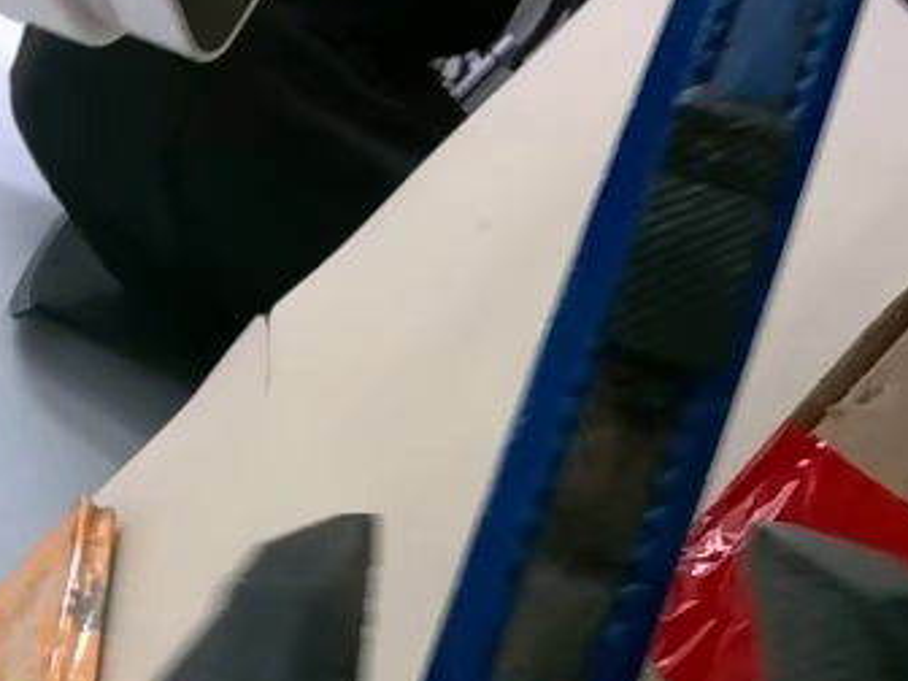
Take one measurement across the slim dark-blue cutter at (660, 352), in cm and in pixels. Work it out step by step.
Actual size ≈ 1.7 cm
Edges: (555, 316), (739, 380)
Size in pixels = √((739 - 555)² + (380 - 316)²) = 195 px
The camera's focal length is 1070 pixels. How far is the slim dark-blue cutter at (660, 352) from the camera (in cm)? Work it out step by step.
Depth = focal length × actual size / size in pixels = 1070 × 1.7 / 195 = 9.3 cm
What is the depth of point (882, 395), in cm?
18.6
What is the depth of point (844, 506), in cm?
17.8
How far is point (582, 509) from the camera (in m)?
0.086
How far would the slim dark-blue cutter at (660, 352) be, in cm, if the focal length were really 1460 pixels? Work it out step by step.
Depth = focal length × actual size / size in pixels = 1460 × 1.7 / 195 = 12.7 cm
